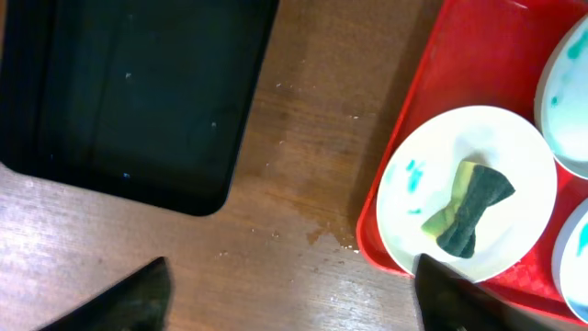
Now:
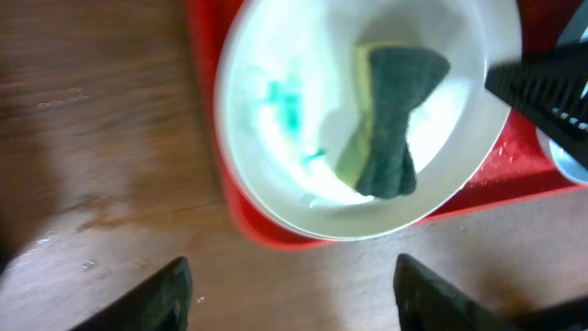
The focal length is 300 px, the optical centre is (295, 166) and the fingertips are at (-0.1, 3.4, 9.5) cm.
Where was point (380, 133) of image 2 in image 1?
[465, 212]
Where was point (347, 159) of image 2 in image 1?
[435, 221]
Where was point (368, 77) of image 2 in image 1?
[470, 178]
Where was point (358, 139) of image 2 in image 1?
[447, 211]
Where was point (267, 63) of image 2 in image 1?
[415, 149]
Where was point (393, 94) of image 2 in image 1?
[482, 192]
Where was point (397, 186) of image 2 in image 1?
[462, 248]
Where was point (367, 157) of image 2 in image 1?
[451, 223]
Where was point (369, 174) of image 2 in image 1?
[450, 233]
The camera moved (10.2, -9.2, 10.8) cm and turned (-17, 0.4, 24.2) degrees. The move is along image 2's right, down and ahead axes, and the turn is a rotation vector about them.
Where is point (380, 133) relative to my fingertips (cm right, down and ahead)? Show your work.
Same point in image 1: (465, 212)
Lens distortion: small
With the camera's turn undone = (465, 212) rotated by (17, -0.4, -24.2) degrees = (453, 49)
Disparity in y = 49 - 133 = -84 px
Pixels from centre = 49 - 166 = -117 px
Depth = (focal length · move down - pixels from centre · move ahead) / disparity = (300 · (-9.2) - (-117) · 10.8) / (-84) = (-2760 - (-1263.6)) / (-84) = -1496.4 / (-84) = 17.8 cm
Right of the camera = (x - centre x) · depth / focal length = (380 - 295) · 17.8 / 300 = 5.0 cm
Down from the camera = (y - centre y) · depth / focal length = (133 - 166) · 17.8 / 300 = -2.0 cm
From the fingertips = (right, down, depth) - fingertips = (5.0, -2.0, 17.8) - (-0.1, 3.4, 9.5) = (5.1, -5.4, 8.3) cm
Would closing now pinch that exact spot? no
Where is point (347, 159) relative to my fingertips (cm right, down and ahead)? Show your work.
Same point in image 1: (435, 221)
Lens distortion: small
With the camera's turn undone = (435, 221) rotated by (17, -0.4, -24.2) degrees = (427, 71)
Disparity in y = 71 - 159 = -88 px
Pixels from centre = 71 - 166 = -95 px
Depth = (focal length · move down - pixels from centre · move ahead) / disparity = (300 · (-9.2) - (-95) · 10.8) / (-88) = (-2760 - (-1026)) / (-88) = -1734 / (-88) = 19.7 cm
Right of the camera = (x - centre x) · depth / focal length = (347 - 295) · 19.7 / 300 = 3.4 cm
Down from the camera = (y - centre y) · depth / focal length = (159 - 166) · 19.7 / 300 = -0.5 cm
From the fingertips = (right, down, depth) - fingertips = (3.4, -0.5, 19.7) - (-0.1, 3.4, 9.5) = (3.5, -3.9, 10.2) cm
Would closing now pinch that exact spot? no
